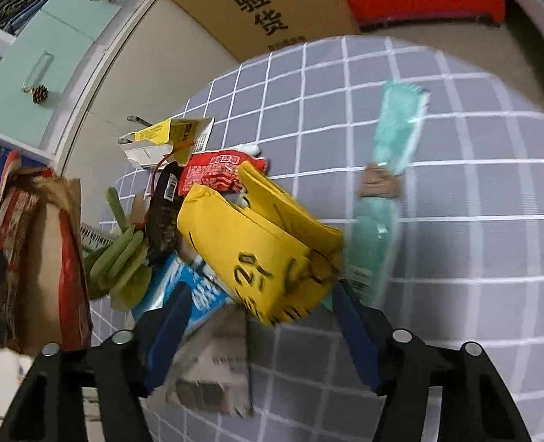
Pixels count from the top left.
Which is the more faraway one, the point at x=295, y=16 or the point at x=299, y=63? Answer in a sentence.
The farther one is the point at x=295, y=16.
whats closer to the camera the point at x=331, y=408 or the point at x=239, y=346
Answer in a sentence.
It looks like the point at x=331, y=408 is nearer.
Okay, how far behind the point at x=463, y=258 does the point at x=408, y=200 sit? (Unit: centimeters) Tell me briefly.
Around 2.4 cm, I think.
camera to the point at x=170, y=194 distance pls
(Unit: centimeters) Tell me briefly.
20.0 cm or so.
